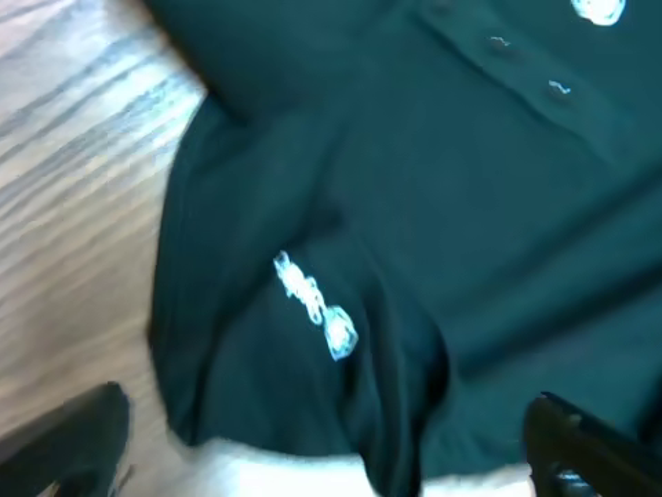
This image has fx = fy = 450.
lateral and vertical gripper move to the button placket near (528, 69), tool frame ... 10.0 cm to the right; 5.5 cm up
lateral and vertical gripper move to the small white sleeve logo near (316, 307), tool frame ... 0.5 cm to the left; 3.6 cm down
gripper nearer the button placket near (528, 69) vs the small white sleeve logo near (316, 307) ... the small white sleeve logo
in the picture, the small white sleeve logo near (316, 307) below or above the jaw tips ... above
